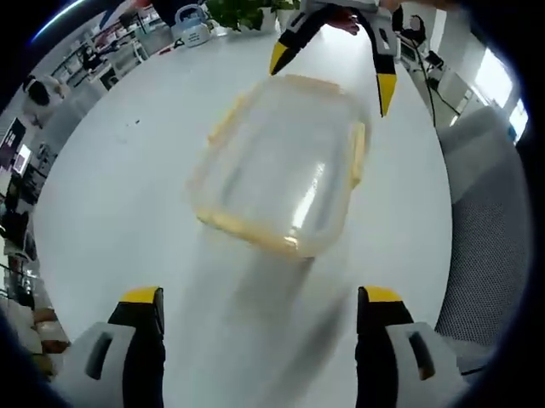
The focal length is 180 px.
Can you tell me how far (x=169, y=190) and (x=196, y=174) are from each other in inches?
1.67

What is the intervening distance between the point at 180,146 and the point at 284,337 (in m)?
0.277

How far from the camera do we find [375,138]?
220mm

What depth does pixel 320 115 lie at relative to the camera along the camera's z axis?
0.241 metres

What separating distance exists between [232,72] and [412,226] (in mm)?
442

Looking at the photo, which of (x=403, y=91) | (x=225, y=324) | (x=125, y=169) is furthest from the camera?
(x=403, y=91)

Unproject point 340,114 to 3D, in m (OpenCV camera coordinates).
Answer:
(0.111, -0.144, 0.242)

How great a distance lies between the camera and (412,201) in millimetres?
179

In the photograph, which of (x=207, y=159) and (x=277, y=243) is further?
(x=207, y=159)

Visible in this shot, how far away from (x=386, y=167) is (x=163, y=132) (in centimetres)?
35.1

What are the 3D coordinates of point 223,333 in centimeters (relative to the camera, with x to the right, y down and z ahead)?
(-4.5, 12.5, 14.1)

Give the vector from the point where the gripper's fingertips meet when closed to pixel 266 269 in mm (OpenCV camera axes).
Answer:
(0, 9, 41)

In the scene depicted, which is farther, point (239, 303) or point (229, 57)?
point (229, 57)

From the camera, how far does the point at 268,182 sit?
200 mm

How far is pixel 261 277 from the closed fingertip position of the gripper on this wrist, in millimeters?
42

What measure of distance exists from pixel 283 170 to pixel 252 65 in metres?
0.325

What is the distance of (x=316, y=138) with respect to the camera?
22.2 centimetres

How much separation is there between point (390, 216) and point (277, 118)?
0.201 metres

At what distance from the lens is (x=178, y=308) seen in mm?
152

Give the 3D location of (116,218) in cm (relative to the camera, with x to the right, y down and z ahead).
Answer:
(-22.9, 1.9, 19.8)

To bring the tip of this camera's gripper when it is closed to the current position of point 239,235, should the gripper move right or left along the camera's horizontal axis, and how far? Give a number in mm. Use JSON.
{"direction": "left", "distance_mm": 27}

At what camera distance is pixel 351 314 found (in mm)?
140

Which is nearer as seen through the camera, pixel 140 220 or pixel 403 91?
pixel 140 220

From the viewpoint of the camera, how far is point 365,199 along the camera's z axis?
18.5 cm

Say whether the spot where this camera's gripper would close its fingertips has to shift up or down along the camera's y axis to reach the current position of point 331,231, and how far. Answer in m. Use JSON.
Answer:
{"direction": "up", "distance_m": 0.025}

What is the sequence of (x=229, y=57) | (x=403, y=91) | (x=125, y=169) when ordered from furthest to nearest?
1. (x=229, y=57)
2. (x=403, y=91)
3. (x=125, y=169)

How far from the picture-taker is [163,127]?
262 mm
